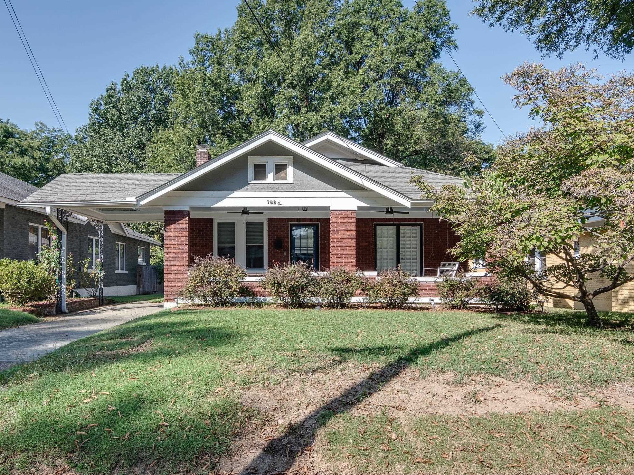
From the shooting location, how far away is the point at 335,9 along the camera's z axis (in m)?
32.0

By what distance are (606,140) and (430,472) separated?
19.9ft

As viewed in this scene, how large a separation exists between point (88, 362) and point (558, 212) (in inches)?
284

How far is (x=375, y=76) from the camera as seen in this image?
2967 centimetres

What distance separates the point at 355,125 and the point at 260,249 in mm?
16378

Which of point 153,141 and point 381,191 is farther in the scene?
point 153,141

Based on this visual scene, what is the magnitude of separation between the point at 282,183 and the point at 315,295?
3.51 meters

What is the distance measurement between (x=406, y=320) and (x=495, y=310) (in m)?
4.03

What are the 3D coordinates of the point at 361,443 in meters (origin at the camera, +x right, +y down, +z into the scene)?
(0.41, 1.89, 4.08)

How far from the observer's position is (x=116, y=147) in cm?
3580

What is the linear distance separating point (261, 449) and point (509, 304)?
32.3 ft

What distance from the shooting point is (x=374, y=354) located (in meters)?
6.30

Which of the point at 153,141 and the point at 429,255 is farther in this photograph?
the point at 153,141

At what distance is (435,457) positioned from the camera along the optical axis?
3.95m

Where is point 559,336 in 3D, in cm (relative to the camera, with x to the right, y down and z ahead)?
(420, 172, 776)

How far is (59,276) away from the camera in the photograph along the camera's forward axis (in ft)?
42.7

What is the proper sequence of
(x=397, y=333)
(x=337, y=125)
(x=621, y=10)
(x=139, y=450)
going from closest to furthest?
(x=139, y=450) → (x=397, y=333) → (x=621, y=10) → (x=337, y=125)

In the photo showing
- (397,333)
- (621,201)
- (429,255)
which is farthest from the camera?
(429,255)

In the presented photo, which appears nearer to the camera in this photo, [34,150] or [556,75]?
[556,75]

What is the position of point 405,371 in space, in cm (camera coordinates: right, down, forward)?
(112, 169, 564)

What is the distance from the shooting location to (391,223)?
52.3 feet

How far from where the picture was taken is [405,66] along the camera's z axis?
2935cm

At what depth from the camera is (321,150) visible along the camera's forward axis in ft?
60.0
